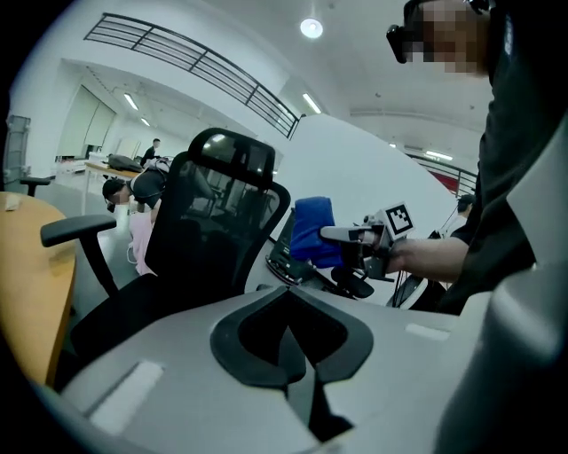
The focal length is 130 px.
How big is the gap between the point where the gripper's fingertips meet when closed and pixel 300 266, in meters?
1.741

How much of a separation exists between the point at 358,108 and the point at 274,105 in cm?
408.4

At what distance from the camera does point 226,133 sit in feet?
1.456

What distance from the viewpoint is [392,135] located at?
4490mm

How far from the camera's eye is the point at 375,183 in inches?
75.09

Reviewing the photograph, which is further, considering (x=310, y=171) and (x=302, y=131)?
(x=302, y=131)

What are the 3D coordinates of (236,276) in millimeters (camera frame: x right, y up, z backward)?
(-190, -207, -480)

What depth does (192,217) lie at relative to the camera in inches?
17.68

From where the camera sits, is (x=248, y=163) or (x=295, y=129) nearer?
(x=248, y=163)

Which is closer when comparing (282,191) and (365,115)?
(282,191)

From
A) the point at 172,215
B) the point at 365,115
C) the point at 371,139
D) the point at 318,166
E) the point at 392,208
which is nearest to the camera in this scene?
the point at 392,208

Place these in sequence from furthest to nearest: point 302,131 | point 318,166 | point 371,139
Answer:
point 302,131 > point 318,166 > point 371,139

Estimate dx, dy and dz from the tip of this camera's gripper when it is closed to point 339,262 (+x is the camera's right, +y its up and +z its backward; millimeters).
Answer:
(106, -32, -156)

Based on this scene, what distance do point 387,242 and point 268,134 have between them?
3.825m

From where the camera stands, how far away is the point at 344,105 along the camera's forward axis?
441.8 centimetres

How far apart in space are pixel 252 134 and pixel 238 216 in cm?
339.1

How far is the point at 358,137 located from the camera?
220.7cm

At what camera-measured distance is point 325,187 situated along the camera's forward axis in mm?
2542

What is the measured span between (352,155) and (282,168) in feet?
6.214

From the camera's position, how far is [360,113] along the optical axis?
4.462 m

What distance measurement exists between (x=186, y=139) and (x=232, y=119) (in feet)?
10.078

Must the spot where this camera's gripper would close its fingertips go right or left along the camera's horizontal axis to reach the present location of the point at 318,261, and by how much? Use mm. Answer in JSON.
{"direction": "right", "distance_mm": 62}

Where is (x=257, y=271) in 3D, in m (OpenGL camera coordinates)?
(-0.411, -0.726, -1.886)

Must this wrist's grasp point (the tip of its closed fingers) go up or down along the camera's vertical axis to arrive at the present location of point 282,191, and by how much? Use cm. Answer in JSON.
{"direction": "up", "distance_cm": 17.8}

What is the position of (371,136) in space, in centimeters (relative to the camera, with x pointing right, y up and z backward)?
(161.8, 162.4, -201.8)

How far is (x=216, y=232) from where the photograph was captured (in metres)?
0.472

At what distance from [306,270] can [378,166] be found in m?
2.095
